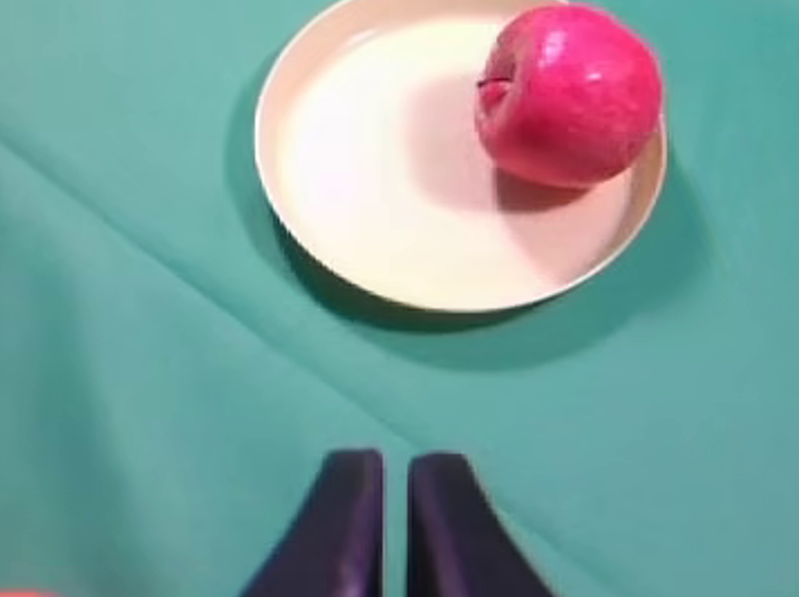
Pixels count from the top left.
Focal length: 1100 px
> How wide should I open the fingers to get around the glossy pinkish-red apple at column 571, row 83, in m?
0.075 meters
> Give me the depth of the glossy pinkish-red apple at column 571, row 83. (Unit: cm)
44.5 centimeters
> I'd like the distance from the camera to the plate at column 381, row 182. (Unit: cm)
50.5 centimeters
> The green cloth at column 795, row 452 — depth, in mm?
444 millimeters
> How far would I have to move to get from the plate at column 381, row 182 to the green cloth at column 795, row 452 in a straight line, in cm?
20.8 centimeters
